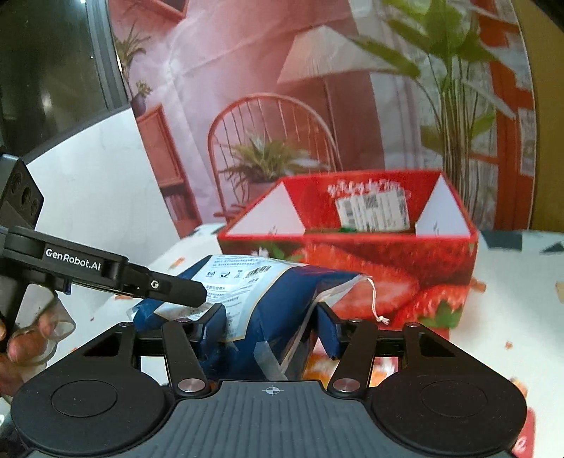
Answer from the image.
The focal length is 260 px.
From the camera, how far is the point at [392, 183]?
16.5 in
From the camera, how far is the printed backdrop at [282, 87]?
22.8 in
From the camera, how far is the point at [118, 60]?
29.1 in
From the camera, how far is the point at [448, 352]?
2.5 in
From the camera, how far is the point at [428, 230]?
14.1 in
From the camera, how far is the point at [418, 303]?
10.3 in
